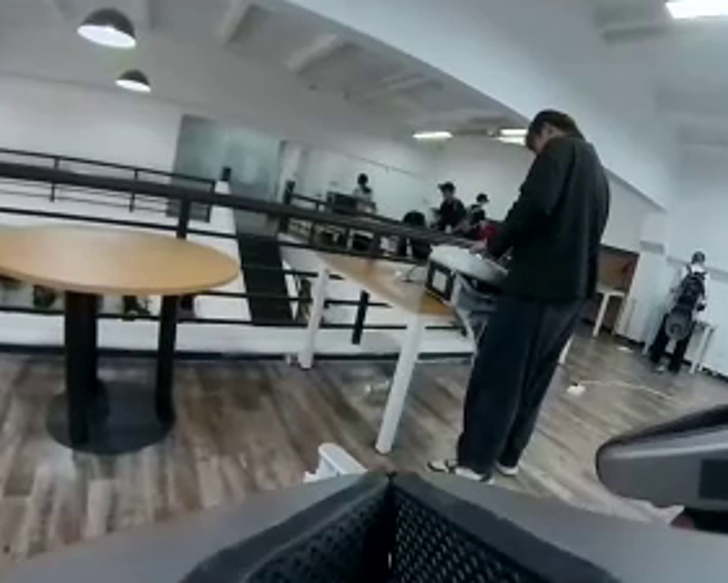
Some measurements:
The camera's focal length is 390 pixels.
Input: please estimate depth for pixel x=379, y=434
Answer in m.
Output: Somewhere near 1.79 meters.
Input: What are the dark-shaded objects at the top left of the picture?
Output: Hanging ceiling lamps
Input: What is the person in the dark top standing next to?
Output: A table with white legs
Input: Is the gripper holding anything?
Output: No, it doesn't appear to be
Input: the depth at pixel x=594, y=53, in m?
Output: I'd say 3.20 meters.
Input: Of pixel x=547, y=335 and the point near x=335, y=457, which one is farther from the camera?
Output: Probably pixel x=547, y=335.
